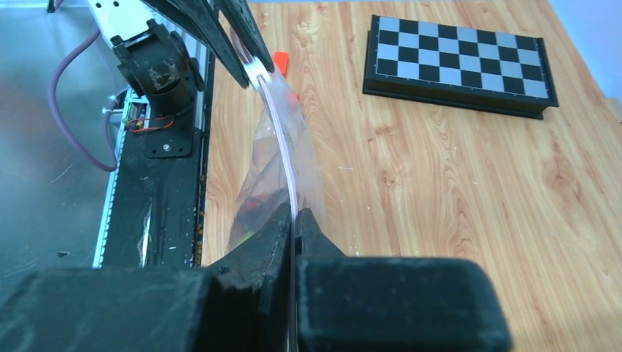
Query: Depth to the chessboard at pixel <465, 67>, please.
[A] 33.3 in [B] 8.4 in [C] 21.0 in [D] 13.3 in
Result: [C] 21.0 in
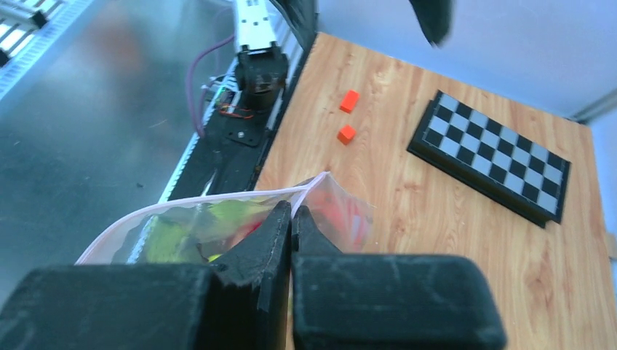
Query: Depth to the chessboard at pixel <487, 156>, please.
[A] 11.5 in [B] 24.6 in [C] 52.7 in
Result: [B] 24.6 in
